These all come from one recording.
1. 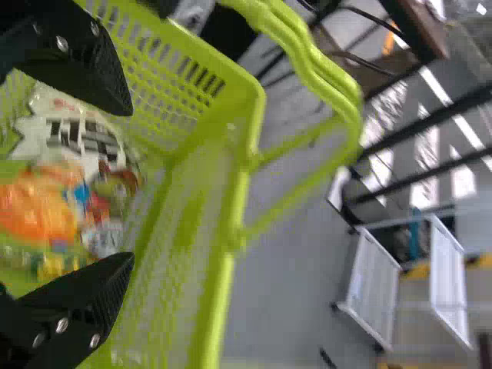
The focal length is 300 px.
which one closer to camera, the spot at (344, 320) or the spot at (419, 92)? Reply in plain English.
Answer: The spot at (344, 320).
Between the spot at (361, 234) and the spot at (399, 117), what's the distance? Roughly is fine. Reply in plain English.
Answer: Just about 1.8m.
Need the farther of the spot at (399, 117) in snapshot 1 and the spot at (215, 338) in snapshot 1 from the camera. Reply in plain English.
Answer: It's the spot at (399, 117) in snapshot 1.
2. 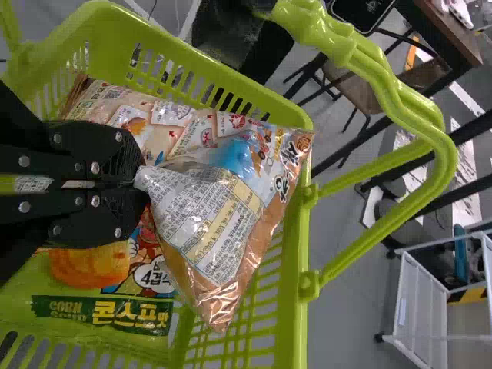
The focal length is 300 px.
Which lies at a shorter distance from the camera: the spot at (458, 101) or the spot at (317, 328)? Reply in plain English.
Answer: The nearer one is the spot at (317, 328).
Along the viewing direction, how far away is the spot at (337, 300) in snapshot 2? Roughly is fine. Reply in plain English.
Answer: Roughly 1.4m from the viewpoint.
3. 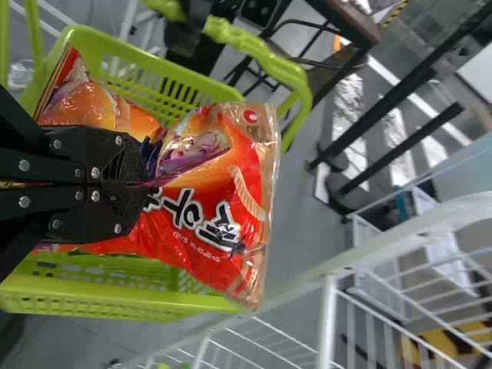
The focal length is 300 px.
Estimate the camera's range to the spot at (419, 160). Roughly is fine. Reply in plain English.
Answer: Roughly 3.3m.
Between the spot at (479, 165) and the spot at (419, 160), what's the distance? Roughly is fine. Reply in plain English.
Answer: About 1.6m, straight-line.
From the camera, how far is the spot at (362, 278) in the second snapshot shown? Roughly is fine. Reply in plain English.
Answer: Roughly 1.6m.
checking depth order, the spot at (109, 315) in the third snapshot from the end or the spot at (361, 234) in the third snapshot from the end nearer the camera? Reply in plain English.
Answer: The nearer one is the spot at (109, 315) in the third snapshot from the end.
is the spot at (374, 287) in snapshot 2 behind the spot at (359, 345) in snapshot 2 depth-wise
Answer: yes
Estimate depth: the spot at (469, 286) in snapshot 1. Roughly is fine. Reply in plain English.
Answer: It's roughly 1.5m from the lens.
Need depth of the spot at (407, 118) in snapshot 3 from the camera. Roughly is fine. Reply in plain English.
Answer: 4.0m or so.
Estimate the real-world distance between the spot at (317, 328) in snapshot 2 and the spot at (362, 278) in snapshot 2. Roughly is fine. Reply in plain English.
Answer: About 0.4m, straight-line.
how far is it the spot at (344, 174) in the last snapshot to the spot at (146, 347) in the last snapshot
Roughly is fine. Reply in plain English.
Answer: It's about 1.8m.
